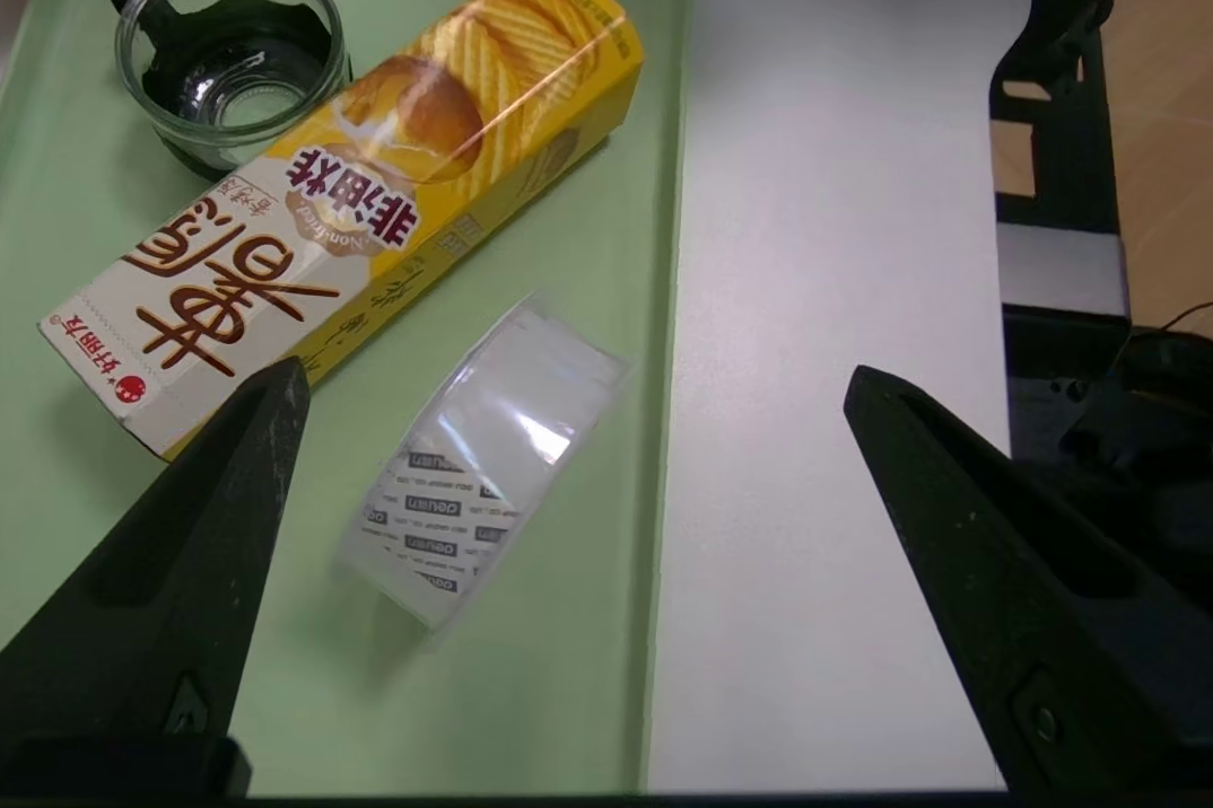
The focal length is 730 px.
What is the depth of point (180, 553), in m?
0.081
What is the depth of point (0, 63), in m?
0.296
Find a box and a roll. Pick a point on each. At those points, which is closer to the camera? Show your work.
Box: at (346, 221), depth ≈ 22.3 cm
Roll: at (480, 457), depth ≈ 17.0 cm
Compare the depths: 17.0 < 22.3
Closer: roll
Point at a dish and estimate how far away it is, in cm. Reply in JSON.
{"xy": [226, 69], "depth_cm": 28.3}
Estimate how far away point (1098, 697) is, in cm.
7.0
